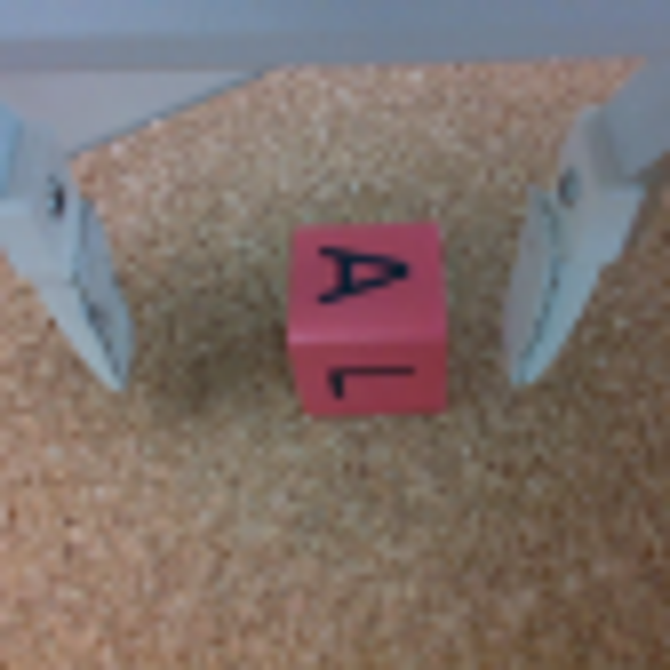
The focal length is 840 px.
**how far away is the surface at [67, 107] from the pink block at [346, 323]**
About 6.3 inches, straight-line.

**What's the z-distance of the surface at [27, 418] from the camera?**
Estimated at 8.5 inches.

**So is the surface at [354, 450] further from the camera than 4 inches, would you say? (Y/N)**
Y

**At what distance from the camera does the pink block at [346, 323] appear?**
Roughly 7.2 inches from the viewpoint.

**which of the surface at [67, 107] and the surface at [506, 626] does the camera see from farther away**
The surface at [67, 107], I'd say.

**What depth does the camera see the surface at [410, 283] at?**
Around 7.3 inches.

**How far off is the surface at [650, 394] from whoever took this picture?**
Somewhere near 8.3 inches.

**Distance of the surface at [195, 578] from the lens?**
Approximately 7.5 inches.

